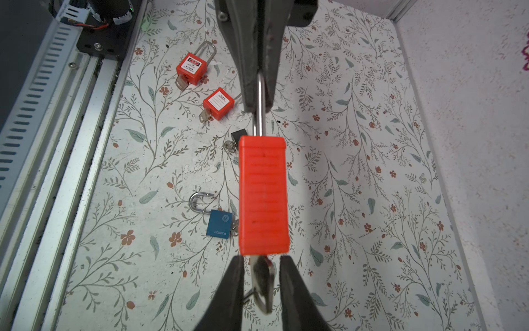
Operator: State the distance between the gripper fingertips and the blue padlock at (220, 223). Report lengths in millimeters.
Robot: 209 mm
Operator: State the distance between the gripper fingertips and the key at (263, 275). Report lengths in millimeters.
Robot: 10 mm
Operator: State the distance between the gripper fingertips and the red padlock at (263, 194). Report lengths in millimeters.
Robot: 41 mm
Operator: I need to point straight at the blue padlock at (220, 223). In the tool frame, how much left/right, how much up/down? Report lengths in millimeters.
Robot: left 64 mm, down 125 mm
